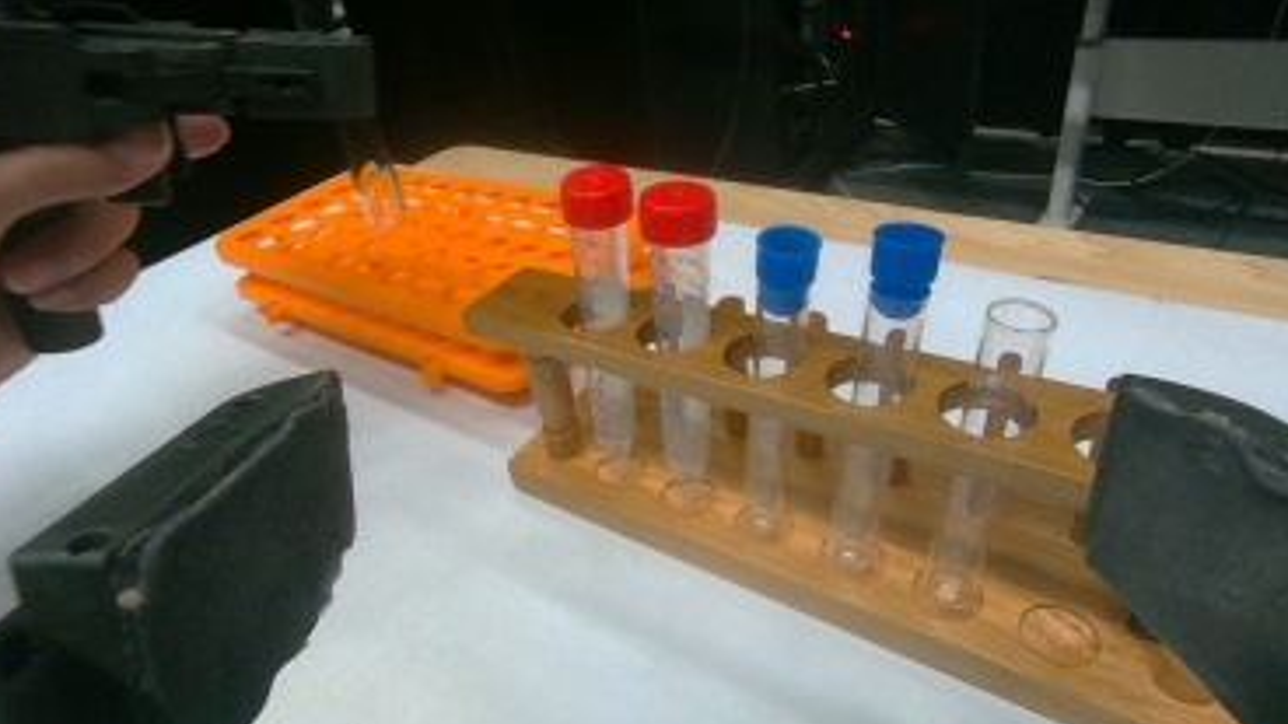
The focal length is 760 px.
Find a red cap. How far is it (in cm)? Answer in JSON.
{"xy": [680, 204], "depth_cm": 19.6}
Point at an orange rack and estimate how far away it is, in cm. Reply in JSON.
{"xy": [348, 281], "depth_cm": 37.9}
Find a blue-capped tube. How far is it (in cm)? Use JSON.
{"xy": [904, 243], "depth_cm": 17.5}
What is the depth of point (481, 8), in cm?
161.3
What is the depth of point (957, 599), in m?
0.220
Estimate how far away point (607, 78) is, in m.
1.625
